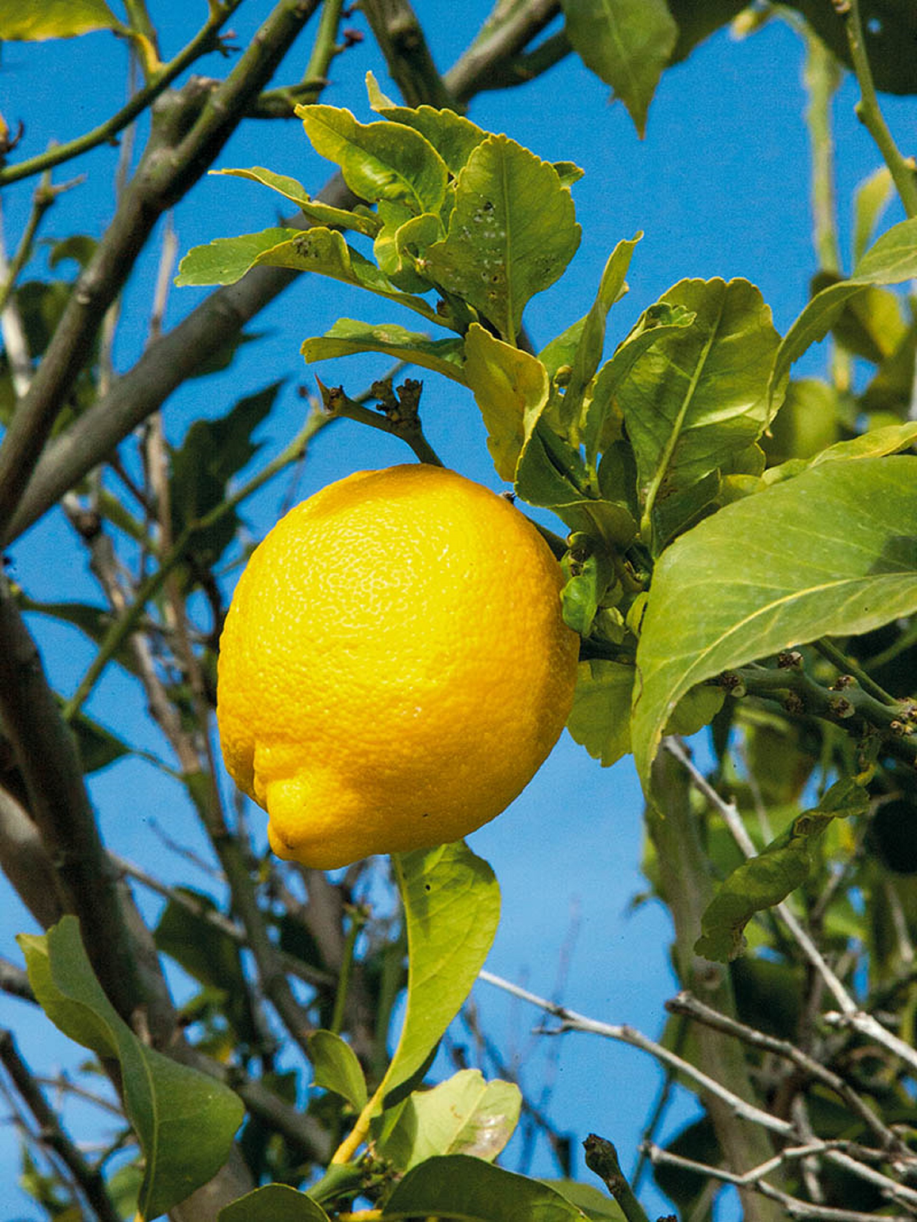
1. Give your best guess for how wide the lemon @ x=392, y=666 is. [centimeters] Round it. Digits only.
7
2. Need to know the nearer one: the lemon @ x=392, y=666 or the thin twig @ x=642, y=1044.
lemon
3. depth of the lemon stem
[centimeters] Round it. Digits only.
39
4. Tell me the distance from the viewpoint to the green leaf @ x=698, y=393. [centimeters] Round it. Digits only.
37
